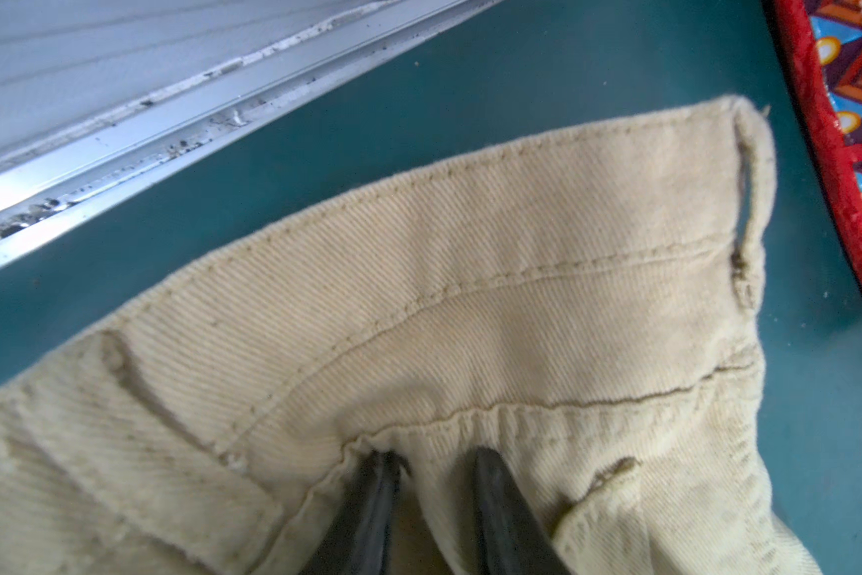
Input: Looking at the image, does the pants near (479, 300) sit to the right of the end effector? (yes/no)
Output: yes
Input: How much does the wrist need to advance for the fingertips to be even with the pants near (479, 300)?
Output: Estimated 1.3 cm.
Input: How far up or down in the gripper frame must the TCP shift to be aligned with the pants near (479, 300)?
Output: Shift 4.5 cm up.
